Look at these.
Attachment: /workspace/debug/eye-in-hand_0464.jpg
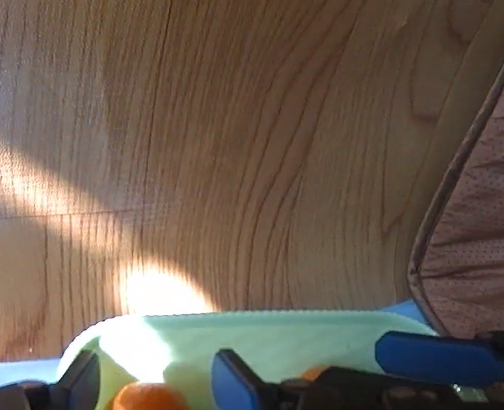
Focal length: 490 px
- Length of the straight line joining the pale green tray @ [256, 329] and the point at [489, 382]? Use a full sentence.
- Measured point to point, the pale green tray @ [256, 329] and the point at [489, 382] are 10.1 centimetres apart.
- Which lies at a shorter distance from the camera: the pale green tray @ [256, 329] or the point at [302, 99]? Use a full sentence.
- Between the pale green tray @ [256, 329] and the point at [302, 99], the one closer to the camera is the pale green tray @ [256, 329].
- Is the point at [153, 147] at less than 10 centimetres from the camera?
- no
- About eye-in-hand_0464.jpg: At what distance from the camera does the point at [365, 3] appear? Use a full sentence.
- Along the camera's viewing axis, the point at [365, 3] is 21.2 centimetres out.
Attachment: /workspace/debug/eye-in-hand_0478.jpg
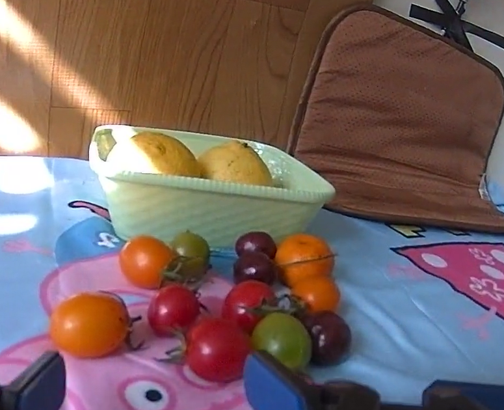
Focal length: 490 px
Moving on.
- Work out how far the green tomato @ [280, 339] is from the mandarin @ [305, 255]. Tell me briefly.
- The green tomato @ [280, 339] and the mandarin @ [305, 255] are 9.0 centimetres apart.
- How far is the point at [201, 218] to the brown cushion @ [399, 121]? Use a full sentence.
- The estimated distance from the brown cushion @ [399, 121] to the point at [201, 218] is 41.1 centimetres.
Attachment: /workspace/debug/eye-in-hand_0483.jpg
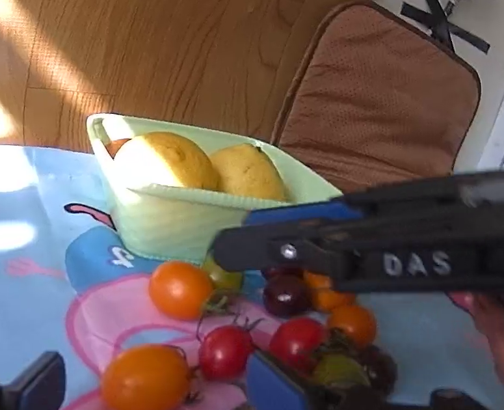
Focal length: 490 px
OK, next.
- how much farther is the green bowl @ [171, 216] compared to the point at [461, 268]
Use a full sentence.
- Relative to the point at [461, 268], the green bowl @ [171, 216] is further back by 14.0 centimetres.
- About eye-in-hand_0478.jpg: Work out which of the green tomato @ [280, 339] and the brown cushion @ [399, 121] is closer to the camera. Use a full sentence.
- Looking at the green tomato @ [280, 339] and the brown cushion @ [399, 121], the camera sits closer to the green tomato.
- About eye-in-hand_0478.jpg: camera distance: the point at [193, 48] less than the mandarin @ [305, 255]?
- no
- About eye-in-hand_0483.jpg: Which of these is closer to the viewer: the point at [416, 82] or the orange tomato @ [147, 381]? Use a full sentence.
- For the point at [416, 82] versus the orange tomato @ [147, 381], closer to the camera is the orange tomato @ [147, 381].
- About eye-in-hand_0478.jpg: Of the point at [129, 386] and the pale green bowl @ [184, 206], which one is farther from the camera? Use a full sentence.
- Of the pair the pale green bowl @ [184, 206] and the point at [129, 386], the one farther out is the pale green bowl @ [184, 206].
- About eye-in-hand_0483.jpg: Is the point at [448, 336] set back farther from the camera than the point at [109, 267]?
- yes
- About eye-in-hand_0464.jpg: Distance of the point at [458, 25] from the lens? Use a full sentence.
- The point at [458, 25] lies at roughly 24.1 centimetres from the camera.
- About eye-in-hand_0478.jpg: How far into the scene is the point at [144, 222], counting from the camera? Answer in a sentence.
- The distance from the camera to the point at [144, 222] comes out to 31.5 centimetres.
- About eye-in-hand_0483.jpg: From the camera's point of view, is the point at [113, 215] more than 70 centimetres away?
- no
